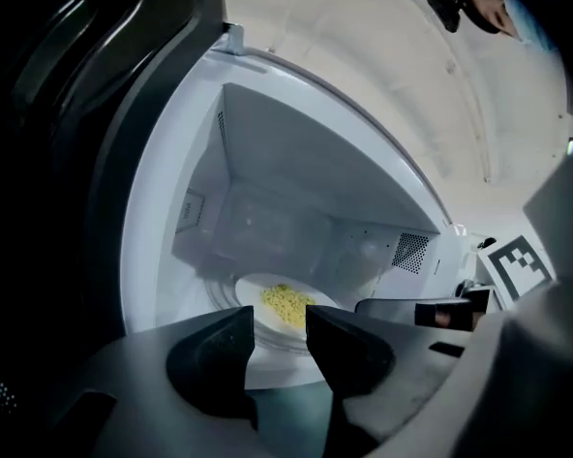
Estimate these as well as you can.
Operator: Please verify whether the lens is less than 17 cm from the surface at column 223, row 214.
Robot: no
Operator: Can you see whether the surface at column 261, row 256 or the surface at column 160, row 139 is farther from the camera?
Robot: The surface at column 261, row 256 is further away.
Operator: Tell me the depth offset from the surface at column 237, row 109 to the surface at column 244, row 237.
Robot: Close to 26.7 cm.
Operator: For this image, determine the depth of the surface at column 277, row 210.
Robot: It's roughly 35.5 cm from the lens.
